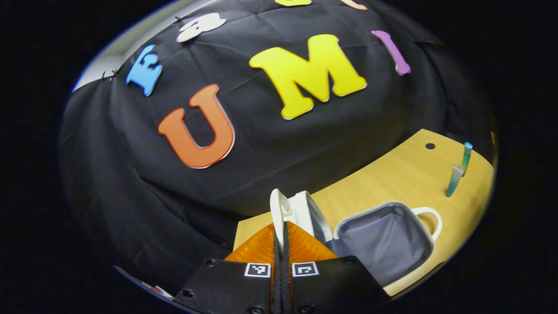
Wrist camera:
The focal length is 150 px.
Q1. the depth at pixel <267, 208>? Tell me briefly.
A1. The camera is 57.6 cm from pixel <267, 208>.

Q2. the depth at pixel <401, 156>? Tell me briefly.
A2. The camera is 45.5 cm from pixel <401, 156>.

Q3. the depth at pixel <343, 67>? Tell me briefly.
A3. The camera is 37.8 cm from pixel <343, 67>.

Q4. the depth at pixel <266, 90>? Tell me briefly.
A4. The camera is 42.0 cm from pixel <266, 90>.

